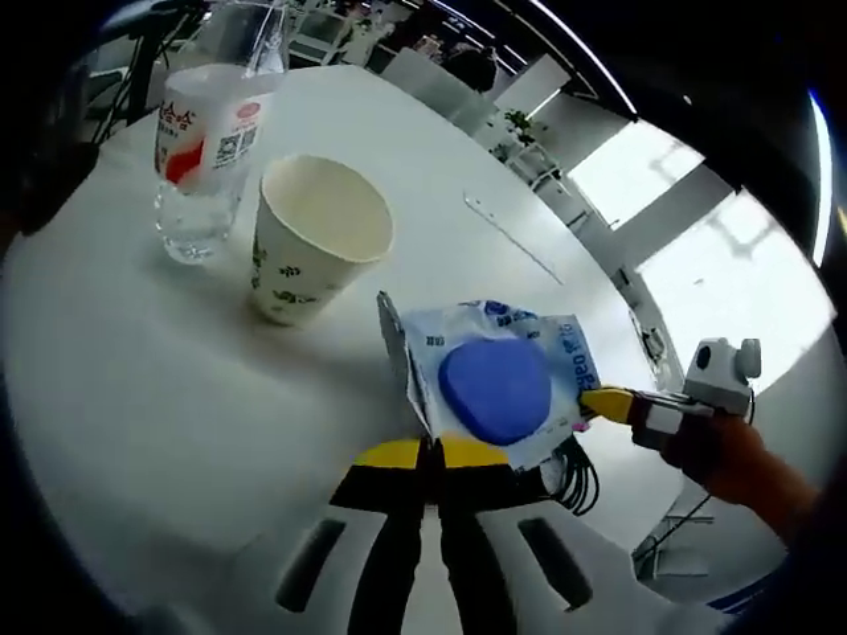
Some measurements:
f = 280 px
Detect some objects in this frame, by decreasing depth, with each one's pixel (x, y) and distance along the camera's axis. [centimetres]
white chair: [534, 164], 292.0 cm
green potted plant: [519, 122], 285.7 cm
black cable: [579, 486], 23.3 cm
blue oval object: [500, 390], 17.6 cm
paper cup: [320, 225], 14.3 cm

